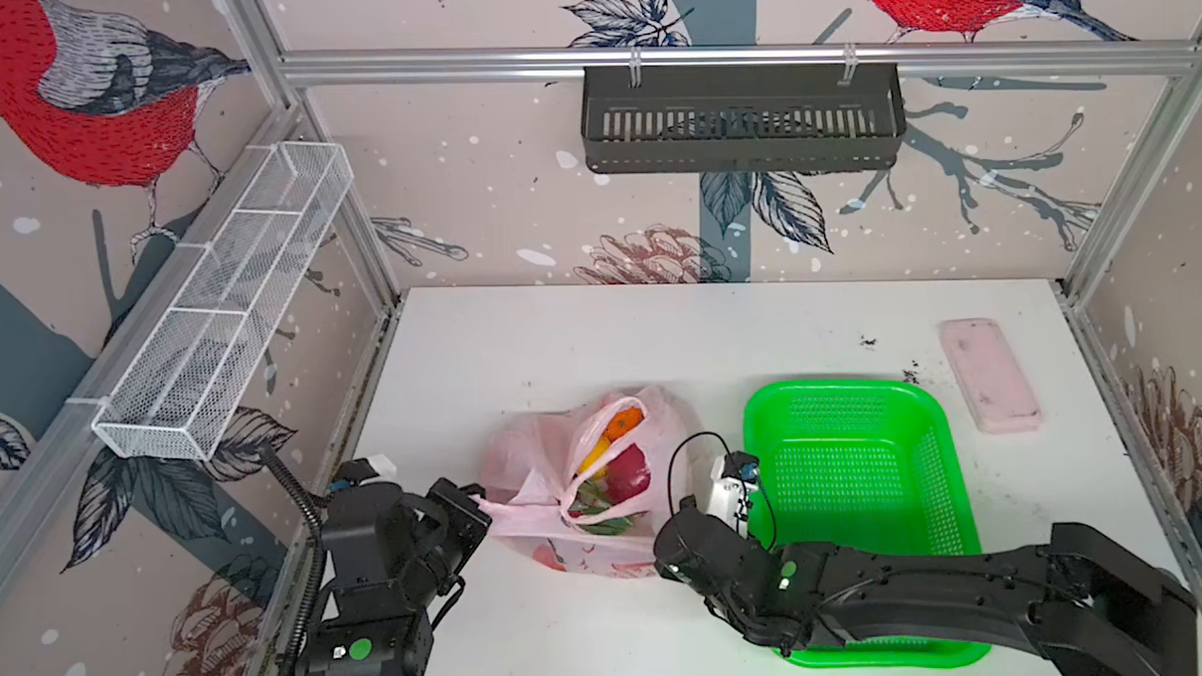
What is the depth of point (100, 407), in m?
0.64
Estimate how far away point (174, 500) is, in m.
0.79
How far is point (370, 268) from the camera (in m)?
1.22
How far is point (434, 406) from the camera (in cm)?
109.7
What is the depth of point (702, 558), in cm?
62.4
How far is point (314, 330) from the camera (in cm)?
109.1
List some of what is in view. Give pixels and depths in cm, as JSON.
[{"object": "white wire mesh shelf", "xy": [207, 325], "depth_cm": 77.9}]
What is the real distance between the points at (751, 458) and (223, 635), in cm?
66.0
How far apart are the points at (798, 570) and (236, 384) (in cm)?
58.2
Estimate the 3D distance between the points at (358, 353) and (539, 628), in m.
0.61
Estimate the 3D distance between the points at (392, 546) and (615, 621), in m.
0.38
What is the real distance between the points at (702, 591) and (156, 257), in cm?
67.2
